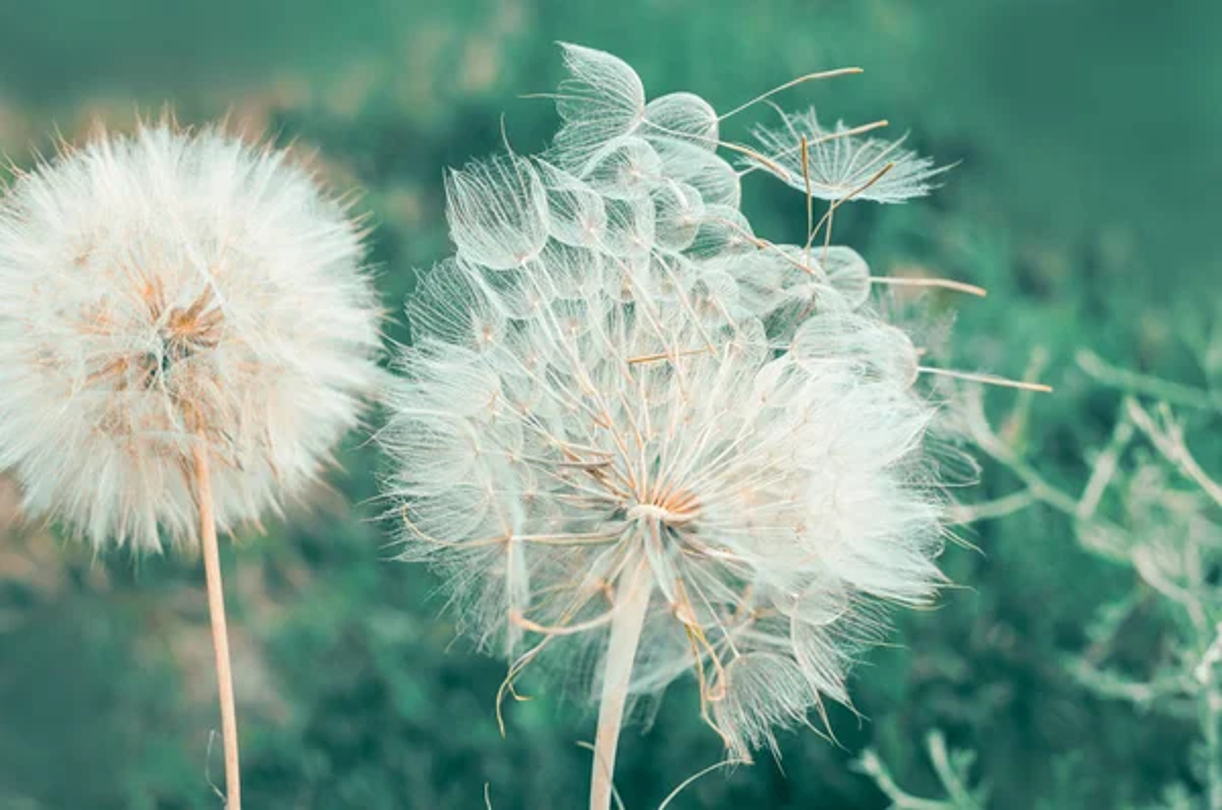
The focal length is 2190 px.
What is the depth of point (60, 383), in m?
0.315
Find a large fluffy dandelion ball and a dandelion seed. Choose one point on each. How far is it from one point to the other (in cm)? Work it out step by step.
Large fluffy dandelion ball: at (658, 426), depth ≈ 30.7 cm
Dandelion seed: at (844, 161), depth ≈ 32.0 cm
Difference across the image ≈ 4.7 cm
Depth difference = 32.0 - 30.7 = 1.3 cm
Straight-line distance = √(difference across the image² + depth difference²) = √(4.7² + 1.3²) = 4.9 cm
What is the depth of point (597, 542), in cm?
30.2
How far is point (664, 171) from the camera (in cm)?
31.1
